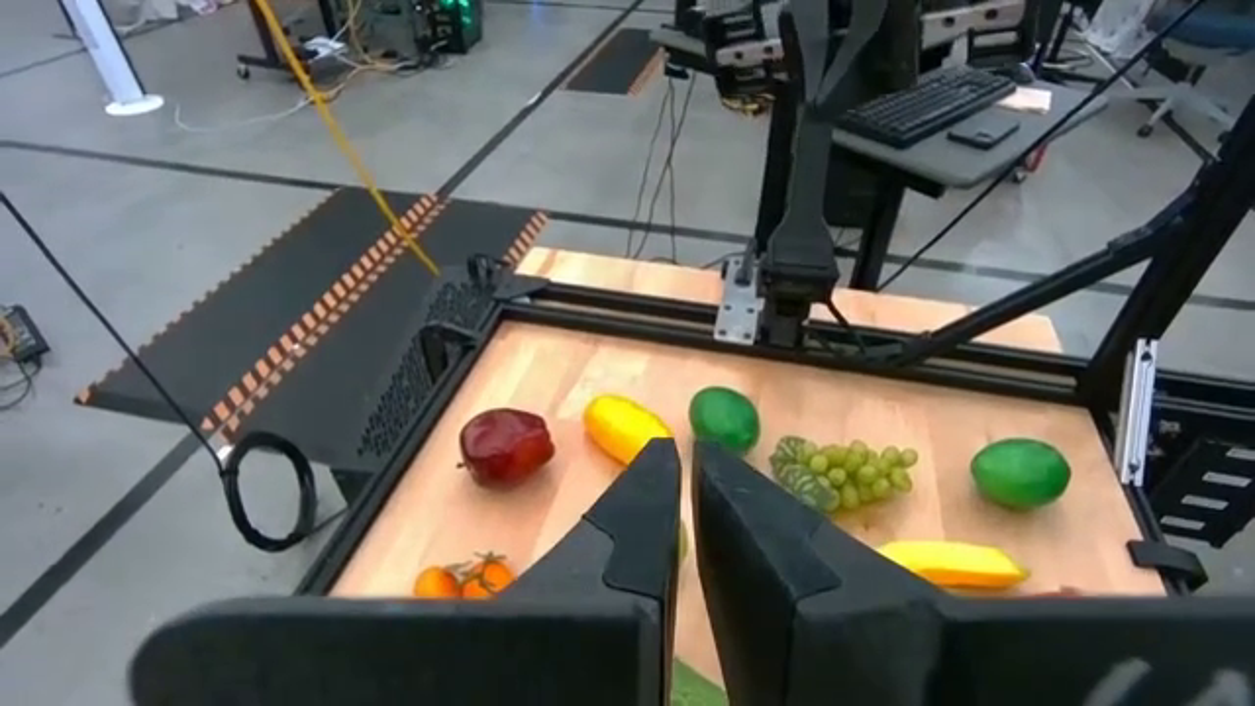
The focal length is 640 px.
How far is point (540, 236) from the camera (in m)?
2.714
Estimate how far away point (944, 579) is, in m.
0.544
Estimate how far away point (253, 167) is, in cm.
312.7
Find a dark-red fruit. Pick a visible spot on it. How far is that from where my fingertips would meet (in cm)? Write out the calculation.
Where the fingertips would meet: at (691, 470), depth ≈ 11.0 cm
Dark-red fruit: at (506, 442), depth ≈ 60.6 cm
Ahead = object depth - fingertip depth = 60.6 - 11.0 = 49.6 cm
Right of the fingertips ≈ -13.0 cm
Down from the fingertips ≈ 6.0 cm
Straight-line distance = sqrt(ahead^2 + right^2 + down^2) = sqrt(49.6^2 + (-13.0)^2 + 6.0^2) = 51.6 cm
